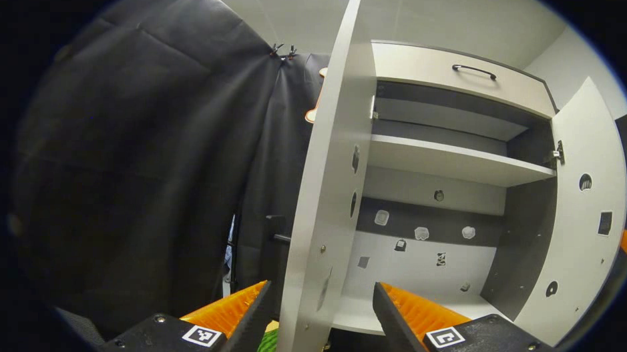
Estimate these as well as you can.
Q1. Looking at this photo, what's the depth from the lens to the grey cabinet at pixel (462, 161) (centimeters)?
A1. 39.4

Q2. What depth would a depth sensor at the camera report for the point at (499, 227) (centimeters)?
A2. 47.5

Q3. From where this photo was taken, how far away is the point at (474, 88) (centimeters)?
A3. 34.1

